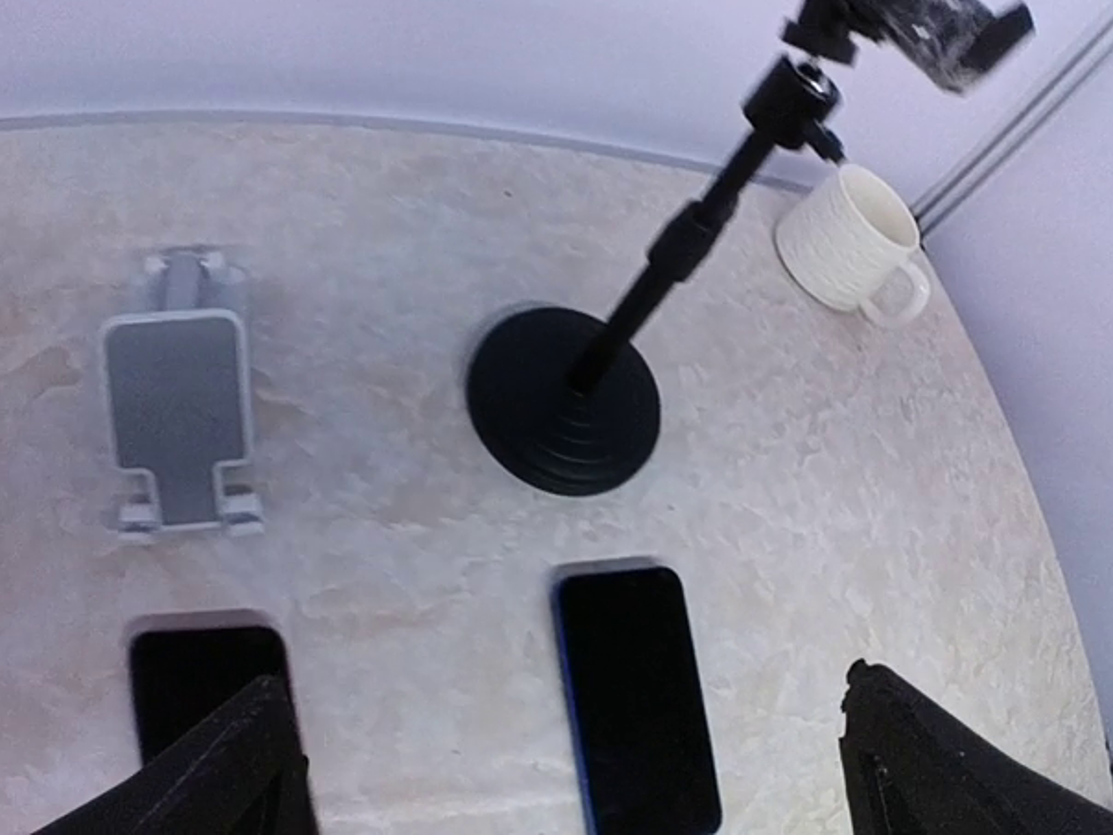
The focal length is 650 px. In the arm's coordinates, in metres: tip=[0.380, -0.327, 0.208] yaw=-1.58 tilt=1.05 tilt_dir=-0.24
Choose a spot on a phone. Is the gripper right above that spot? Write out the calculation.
Phone: at (623, 631)
Where the gripper would land: (397, 735)
Error right in the picture ≈ 0.106 m
Error up in the picture ≈ 0.055 m
Picture right, in the arm's axes = (cos(yaw), sin(yaw)) = (cos(-1.58), sin(-1.58)) = (-0.009, -1.000)
Picture up, in the arm's axes = (-sin(yaw), cos(yaw)) = (1.000, -0.009)
Move = error right * picture right + error up * picture up = 0.106 * (-0.009, -1.000) + 0.055 * (1.000, -0.009) = (0.054, -0.106) m
New position = tip + move = (0.380, -0.327) + (0.054, -0.106) = (0.434, -0.433) m
Length of the move = sqrt(0.054^2 + (-0.106)^2) = 0.119 m
Lined up (within 0.02 m)? 0.119 >= 0.02, so no
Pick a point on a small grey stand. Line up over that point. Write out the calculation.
Small grey stand: at (174, 356)
Where the gripper would land: (397, 735)
Error right in the picture ≈ -0.117 m
Error up in the picture ≈ 0.134 m
Picture right, in the arm's axes = (cos(yaw), sin(yaw)) = (cos(-1.58), sin(-1.58)) = (-0.009, -1.000)
Picture up, in the arm's axes = (-sin(yaw), cos(yaw)) = (1.000, -0.009)
Move = error right * picture right + error up * picture up = -0.117 * (-0.009, -1.000) + 0.134 * (1.000, -0.009) = (0.135, 0.116) m
New position = tip + move = (0.380, -0.327) + (0.135, 0.116) = (0.515, -0.211) m
Length of the move = sqrt(0.135^2 + 0.116^2) = 0.178 m
Lined up before the move (within 0.02 m)? 0.178 >= 0.02, so no
